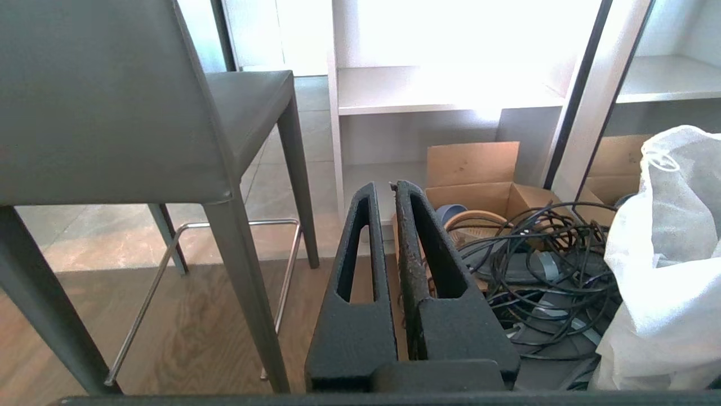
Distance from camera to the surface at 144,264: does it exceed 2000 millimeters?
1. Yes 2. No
2
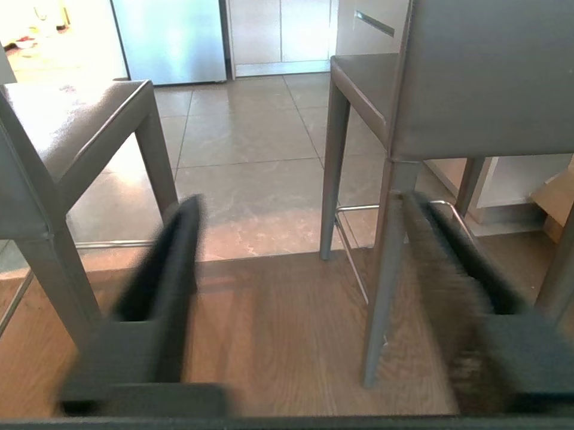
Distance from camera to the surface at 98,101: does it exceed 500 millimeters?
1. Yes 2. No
1
